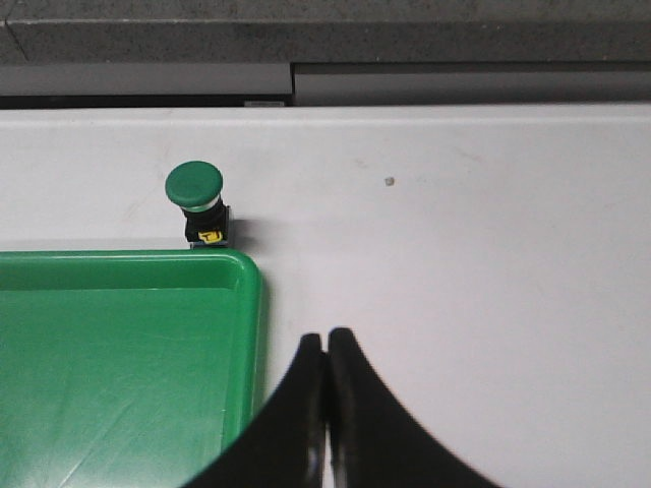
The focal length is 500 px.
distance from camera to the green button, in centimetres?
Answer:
33.6 cm
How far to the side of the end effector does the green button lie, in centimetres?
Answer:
Left by 8.9 cm
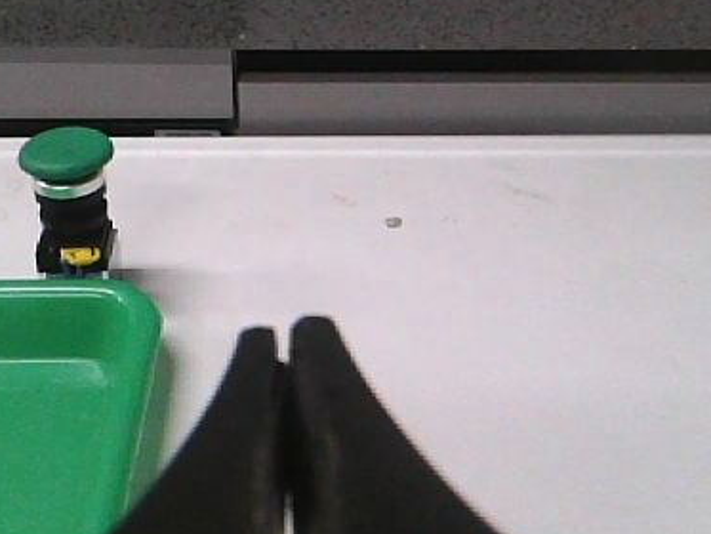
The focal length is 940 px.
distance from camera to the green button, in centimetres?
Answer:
38.3 cm
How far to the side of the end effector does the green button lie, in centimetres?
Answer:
Left by 9.2 cm
